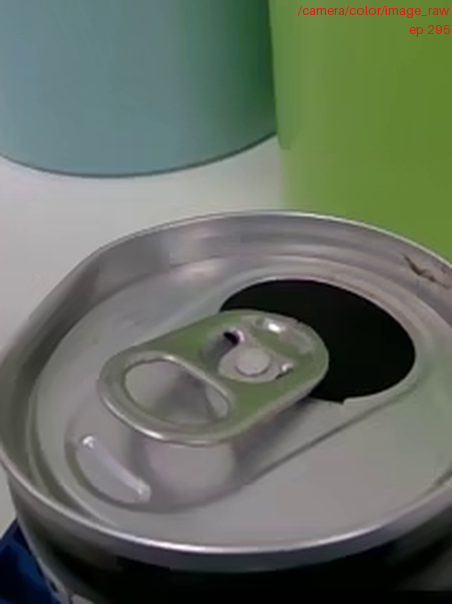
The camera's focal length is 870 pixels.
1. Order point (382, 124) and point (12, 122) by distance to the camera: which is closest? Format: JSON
{"answer": "point (382, 124)"}
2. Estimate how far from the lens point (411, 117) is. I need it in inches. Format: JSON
{"answer_in": 8.3}
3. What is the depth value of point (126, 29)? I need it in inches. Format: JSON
{"answer_in": 11.0}
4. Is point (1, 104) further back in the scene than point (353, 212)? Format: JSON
{"answer": true}
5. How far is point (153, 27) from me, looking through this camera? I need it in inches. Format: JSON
{"answer_in": 11.0}
